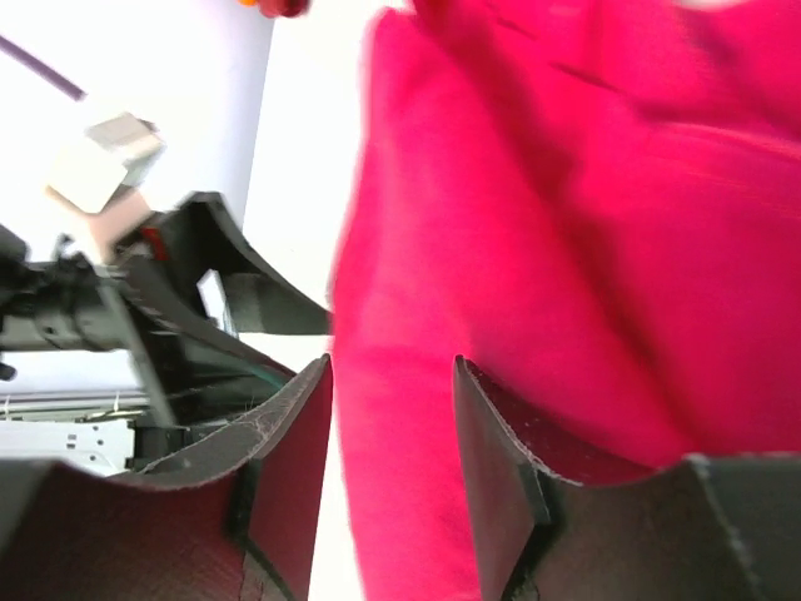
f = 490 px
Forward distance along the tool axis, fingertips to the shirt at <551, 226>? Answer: 2.7 cm along the approach axis.
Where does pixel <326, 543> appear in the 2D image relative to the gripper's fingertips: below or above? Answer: In the 2D image, pixel <326, 543> is below the gripper's fingertips.
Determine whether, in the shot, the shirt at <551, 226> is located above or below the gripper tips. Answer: In the shot, the shirt at <551, 226> is above the gripper tips.
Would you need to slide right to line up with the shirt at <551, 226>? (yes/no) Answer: Yes
